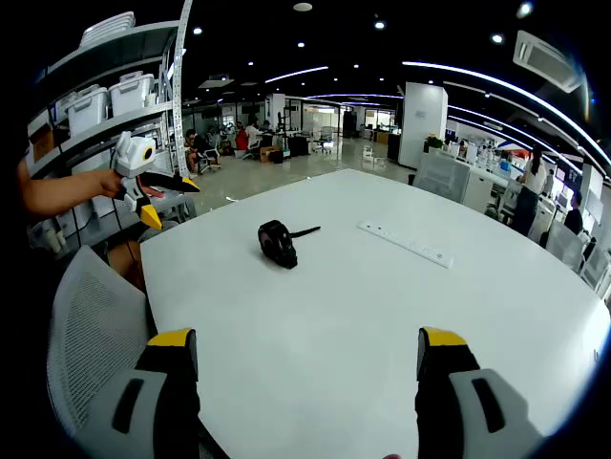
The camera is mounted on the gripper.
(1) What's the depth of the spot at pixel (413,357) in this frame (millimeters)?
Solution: Around 247 millimeters
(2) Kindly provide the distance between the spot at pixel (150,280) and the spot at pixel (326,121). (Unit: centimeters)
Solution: Around 615.0 centimeters
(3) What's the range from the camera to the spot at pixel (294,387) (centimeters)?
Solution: Around 22.0 centimeters
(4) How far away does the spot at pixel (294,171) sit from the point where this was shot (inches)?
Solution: Around 148.7 inches
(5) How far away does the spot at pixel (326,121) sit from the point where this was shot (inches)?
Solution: Around 210.4 inches
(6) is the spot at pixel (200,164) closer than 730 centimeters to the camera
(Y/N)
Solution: Y
